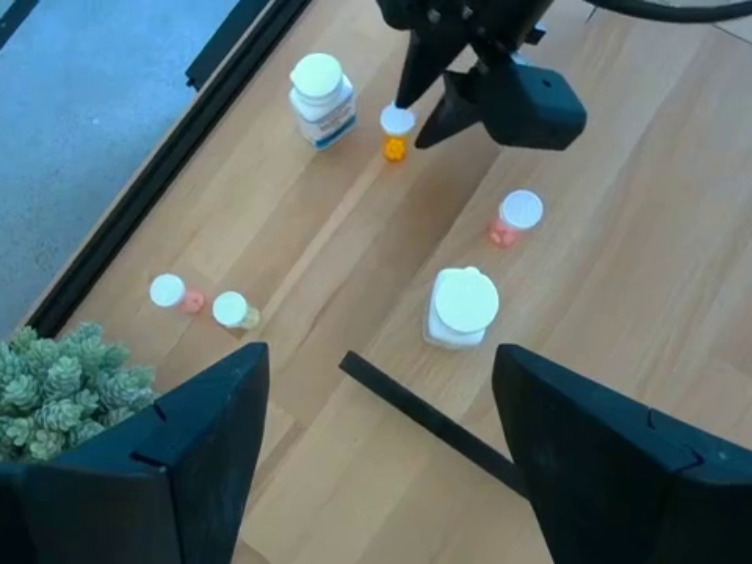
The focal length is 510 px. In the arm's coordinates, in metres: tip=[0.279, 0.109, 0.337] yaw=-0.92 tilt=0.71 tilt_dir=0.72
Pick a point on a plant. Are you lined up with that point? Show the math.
Plant: pixel (49, 394)
Going straight down, the gripper lands at: (370, 453)
Offset right in the image ≈ -0.212 m
Offset up in the image ≈ 0.031 m
Image right, in the arm's axes = (cos(yaw), sin(yaw)) = (cos(-0.92), sin(-0.92)) = (0.606, -0.796)
Image up, in the arm's axes = (-sin(yaw), cos(yaw)) = (0.796, 0.606)
Move = offset right × image right + offset up × image up = -0.212 × (0.606, -0.796) + 0.031 × (0.796, 0.606) = (-0.104, 0.188) m
New position = tip + move = (0.279, 0.109) + (-0.104, 0.188) = (0.175, 0.297) m
Length of the move = √((-0.104)² + 0.188²) = 0.215 m
Lined up (within 0.02 m)? 0.215 ≥ 0.02, so no
